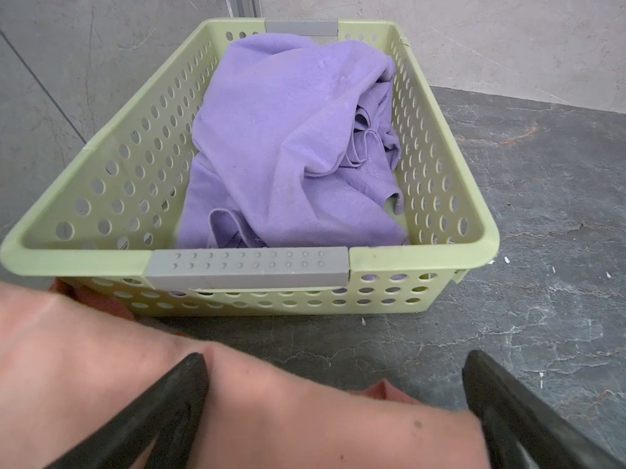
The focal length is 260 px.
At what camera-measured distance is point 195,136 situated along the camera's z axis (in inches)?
9.19

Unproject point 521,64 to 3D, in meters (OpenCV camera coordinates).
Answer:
(0.289, -0.220, 0.331)

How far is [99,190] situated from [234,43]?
0.663 ft

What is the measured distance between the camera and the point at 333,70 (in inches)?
8.32

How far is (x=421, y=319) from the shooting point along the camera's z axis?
0.565ft

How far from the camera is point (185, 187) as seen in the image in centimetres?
23.7

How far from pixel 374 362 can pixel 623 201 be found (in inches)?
11.20

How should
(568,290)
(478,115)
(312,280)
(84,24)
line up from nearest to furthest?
(312,280), (568,290), (84,24), (478,115)

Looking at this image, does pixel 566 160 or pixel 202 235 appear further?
pixel 566 160

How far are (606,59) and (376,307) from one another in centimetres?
44.3

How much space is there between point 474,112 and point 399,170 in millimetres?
191

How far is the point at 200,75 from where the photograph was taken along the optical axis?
0.873ft

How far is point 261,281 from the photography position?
11.3 cm

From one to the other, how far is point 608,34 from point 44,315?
55.6 cm

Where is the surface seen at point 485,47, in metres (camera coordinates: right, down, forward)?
(0.238, -0.241, 0.332)

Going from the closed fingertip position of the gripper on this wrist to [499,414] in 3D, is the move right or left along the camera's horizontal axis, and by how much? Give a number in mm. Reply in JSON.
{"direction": "right", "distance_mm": 43}

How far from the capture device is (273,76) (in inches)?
9.21

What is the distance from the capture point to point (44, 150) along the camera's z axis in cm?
22.4

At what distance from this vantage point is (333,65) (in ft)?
0.703

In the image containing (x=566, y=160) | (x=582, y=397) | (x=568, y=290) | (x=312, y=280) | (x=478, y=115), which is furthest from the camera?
(x=478, y=115)

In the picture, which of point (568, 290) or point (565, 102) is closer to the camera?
point (568, 290)

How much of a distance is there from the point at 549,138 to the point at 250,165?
34.6cm

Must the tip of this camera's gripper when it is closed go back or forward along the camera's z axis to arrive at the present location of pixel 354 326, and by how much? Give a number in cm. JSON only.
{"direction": "forward", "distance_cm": 7.7}

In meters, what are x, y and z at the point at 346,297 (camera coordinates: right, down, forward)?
(0.020, 0.033, 0.150)

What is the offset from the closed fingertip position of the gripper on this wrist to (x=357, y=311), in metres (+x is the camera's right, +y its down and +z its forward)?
(0.022, -0.001, 0.075)

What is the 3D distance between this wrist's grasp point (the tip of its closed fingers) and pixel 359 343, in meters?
0.076

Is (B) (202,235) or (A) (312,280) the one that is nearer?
(A) (312,280)
